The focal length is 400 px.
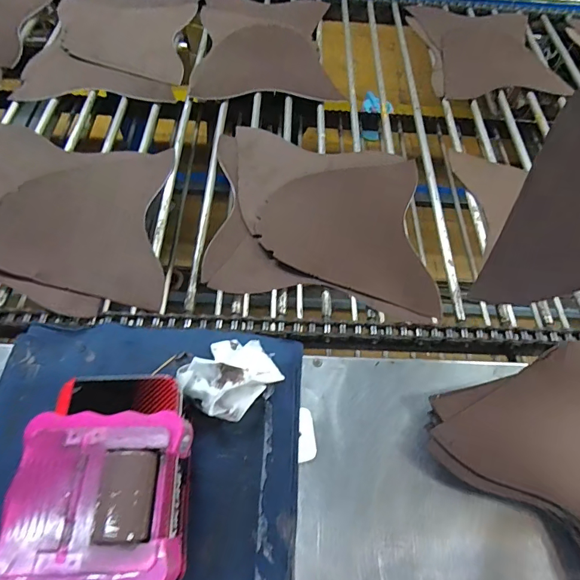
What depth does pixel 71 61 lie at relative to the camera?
718mm

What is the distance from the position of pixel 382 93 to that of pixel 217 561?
0.75 metres

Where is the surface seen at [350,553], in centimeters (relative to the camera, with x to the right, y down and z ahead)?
(5.5, 24.2, 36.6)

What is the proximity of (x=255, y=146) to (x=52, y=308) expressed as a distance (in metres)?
0.37

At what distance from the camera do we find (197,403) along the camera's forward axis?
0.40m

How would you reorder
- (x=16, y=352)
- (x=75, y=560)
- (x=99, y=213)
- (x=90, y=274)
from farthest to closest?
(x=99, y=213), (x=90, y=274), (x=16, y=352), (x=75, y=560)

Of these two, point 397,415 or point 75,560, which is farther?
point 397,415

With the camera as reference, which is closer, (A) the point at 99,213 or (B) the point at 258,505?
(B) the point at 258,505

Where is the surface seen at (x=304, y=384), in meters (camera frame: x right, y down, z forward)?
(0.016, 0.103, 0.439)

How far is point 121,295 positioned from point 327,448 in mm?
309

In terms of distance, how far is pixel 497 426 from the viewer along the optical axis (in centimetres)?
41.1

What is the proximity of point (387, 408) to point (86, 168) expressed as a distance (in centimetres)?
54.4

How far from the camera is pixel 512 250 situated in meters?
0.44

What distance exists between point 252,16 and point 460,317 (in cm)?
74.6

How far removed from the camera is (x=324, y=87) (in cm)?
73.9

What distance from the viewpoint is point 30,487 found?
0.26 m

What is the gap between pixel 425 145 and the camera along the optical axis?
671mm

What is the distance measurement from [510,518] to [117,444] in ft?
1.20

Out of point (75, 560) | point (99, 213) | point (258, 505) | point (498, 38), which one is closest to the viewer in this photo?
point (75, 560)

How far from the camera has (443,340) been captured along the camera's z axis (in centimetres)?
49.6

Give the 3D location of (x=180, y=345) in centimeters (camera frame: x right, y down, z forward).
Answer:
(-12.7, 6.5, 46.7)

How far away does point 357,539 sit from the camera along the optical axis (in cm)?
37.2

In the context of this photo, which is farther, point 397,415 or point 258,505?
point 397,415
